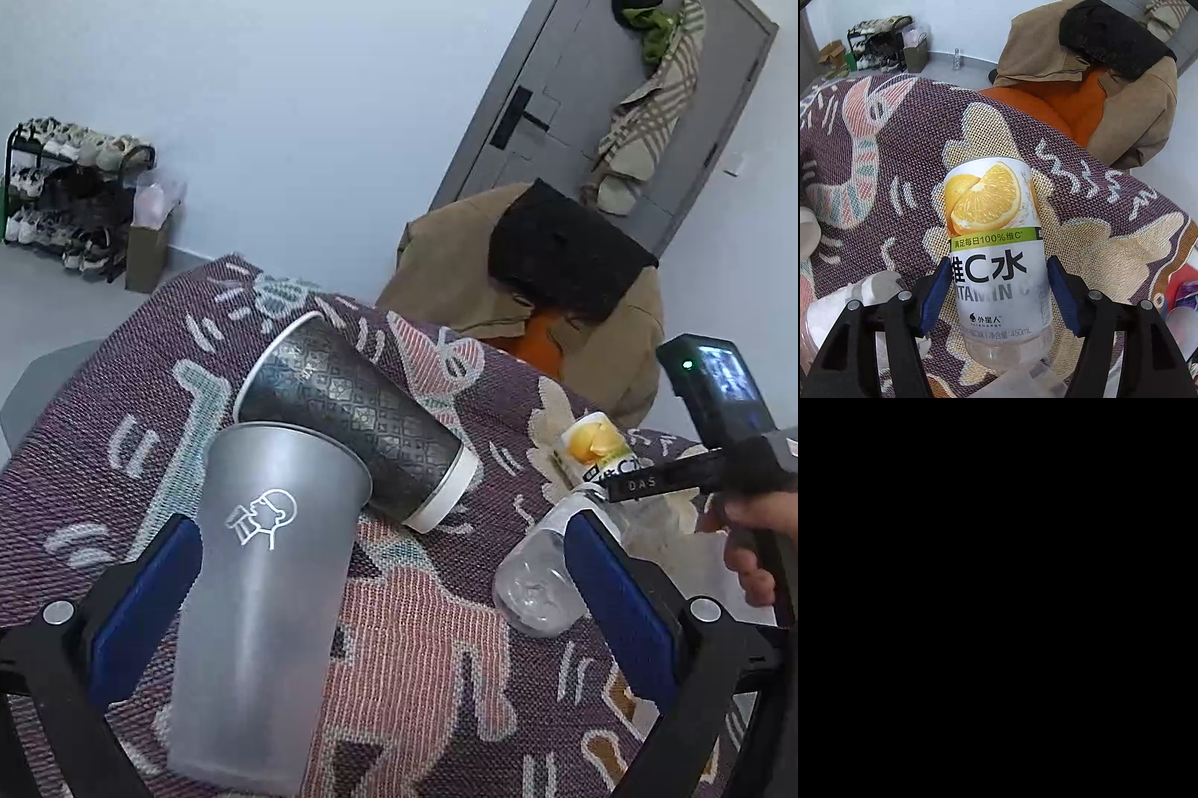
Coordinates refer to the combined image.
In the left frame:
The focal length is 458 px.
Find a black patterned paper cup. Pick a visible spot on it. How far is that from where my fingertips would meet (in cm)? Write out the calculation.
Where the fingertips would meet: at (379, 508), depth: about 13.1 cm
Black patterned paper cup: at (352, 419), depth: about 24.7 cm
Forward = object depth - fingertip depth = 24.7 - 13.1 = 11.6 cm
Right of the fingertips: about -1.5 cm
Down from the fingertips: about -1.9 cm
Total distance = sqrt(forward^2 + right^2 + down^2) = sqrt(11.6^2 + (-1.5)^2 + (-1.9)^2) = 11.8 cm
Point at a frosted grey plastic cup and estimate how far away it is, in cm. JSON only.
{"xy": [262, 604], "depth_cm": 15.6}
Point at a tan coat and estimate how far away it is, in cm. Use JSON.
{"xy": [459, 263], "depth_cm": 90.5}
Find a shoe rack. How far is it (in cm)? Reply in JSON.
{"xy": [77, 195], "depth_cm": 128.7}
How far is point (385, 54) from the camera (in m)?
1.187
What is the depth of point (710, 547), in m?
0.277
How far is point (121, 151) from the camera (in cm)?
120.9
